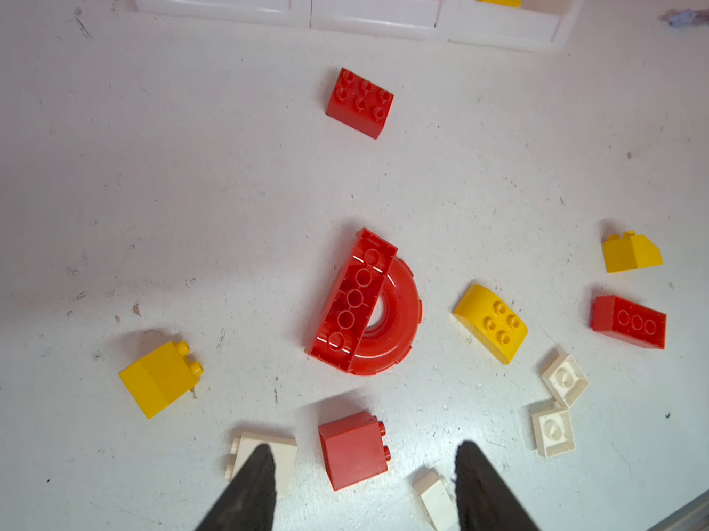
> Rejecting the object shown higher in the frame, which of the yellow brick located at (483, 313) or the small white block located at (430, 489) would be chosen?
the small white block
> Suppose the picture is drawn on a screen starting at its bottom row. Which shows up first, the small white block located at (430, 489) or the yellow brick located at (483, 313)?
the small white block
